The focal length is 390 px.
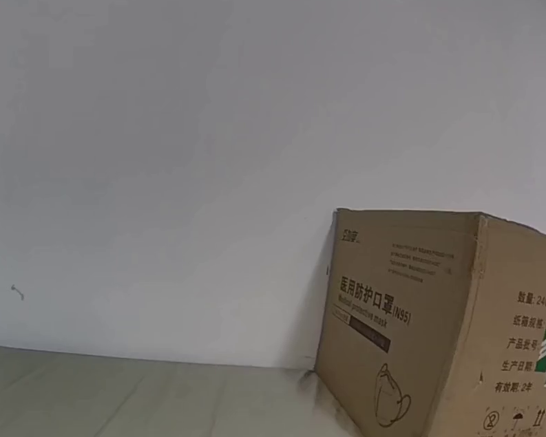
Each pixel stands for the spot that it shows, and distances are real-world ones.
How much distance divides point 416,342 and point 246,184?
25.00 inches

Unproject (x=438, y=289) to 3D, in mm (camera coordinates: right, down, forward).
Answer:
(300, 112, 668)

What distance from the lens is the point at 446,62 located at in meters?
1.266

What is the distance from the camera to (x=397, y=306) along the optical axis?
0.789 meters

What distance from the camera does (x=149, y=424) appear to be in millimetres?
663

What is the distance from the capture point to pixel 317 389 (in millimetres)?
993

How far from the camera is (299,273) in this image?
3.800 ft

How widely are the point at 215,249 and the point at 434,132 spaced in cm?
81.7

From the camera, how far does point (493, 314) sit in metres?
0.598

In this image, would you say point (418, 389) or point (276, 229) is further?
point (276, 229)

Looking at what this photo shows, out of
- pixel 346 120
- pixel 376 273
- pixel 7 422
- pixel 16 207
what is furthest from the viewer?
pixel 346 120

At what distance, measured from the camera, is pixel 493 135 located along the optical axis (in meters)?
1.315

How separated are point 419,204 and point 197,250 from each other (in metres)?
0.723

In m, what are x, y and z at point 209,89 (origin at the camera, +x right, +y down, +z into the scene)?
(-0.165, -0.372, 1.088)

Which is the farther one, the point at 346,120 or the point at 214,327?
the point at 346,120

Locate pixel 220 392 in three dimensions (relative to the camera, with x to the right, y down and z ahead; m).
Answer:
(-0.118, 0.421, 0.879)

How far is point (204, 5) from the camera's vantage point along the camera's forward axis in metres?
1.082

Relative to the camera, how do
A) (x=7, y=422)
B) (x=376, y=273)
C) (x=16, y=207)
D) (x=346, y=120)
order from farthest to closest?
1. (x=346, y=120)
2. (x=16, y=207)
3. (x=376, y=273)
4. (x=7, y=422)

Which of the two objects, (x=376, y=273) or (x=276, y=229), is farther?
(x=276, y=229)

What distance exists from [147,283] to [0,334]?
49.7 cm

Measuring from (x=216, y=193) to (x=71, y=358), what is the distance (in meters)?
0.618

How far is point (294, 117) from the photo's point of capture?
114.7cm

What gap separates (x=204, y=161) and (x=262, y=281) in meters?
0.380
